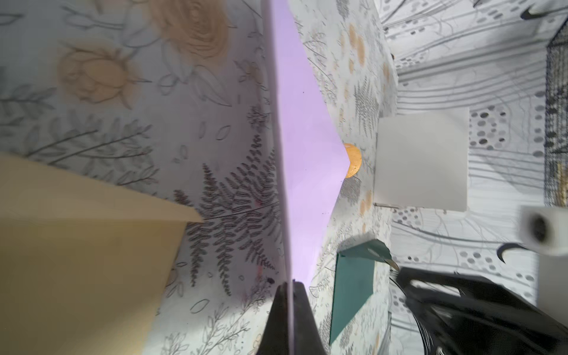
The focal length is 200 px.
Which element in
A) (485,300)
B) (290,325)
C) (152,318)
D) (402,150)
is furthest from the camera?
(402,150)

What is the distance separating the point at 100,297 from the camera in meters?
0.076

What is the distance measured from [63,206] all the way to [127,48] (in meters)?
0.060

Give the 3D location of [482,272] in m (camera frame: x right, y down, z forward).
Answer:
(0.533, 0.240, 0.544)

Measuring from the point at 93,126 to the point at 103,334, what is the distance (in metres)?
0.074

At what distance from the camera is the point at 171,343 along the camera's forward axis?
0.098 m

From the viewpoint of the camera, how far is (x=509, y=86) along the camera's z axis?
523 millimetres

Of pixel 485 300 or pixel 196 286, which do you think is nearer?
pixel 196 286

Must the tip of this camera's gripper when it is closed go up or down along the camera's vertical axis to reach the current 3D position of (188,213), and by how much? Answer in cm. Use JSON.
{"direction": "up", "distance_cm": 3.4}

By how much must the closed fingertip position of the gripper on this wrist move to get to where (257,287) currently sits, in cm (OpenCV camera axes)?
(-2.2, 2.4, 5.1)

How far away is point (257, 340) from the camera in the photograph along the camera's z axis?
0.488 ft

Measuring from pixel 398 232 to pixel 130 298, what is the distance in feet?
2.397

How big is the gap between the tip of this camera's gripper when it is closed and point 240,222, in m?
0.052

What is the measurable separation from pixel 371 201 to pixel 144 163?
403 mm

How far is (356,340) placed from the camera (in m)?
0.359

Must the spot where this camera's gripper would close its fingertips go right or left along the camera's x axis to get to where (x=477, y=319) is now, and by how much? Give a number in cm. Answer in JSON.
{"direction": "right", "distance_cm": 13.0}

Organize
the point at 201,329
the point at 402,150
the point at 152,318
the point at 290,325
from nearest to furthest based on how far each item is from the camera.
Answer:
the point at 290,325
the point at 152,318
the point at 201,329
the point at 402,150

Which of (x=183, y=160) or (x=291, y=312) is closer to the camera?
(x=291, y=312)

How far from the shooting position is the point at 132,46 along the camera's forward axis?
81mm

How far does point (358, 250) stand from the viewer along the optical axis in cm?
32.7

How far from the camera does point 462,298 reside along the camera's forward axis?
145mm

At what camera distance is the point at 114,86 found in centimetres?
7.7

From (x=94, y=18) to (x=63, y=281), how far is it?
0.087m

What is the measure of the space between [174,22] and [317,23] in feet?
0.518

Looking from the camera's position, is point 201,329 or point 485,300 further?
point 485,300

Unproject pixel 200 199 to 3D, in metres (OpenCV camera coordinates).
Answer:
(-0.047, 0.011, 0.107)

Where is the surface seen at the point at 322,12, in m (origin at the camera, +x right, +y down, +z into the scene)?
(0.037, -0.163, 0.210)
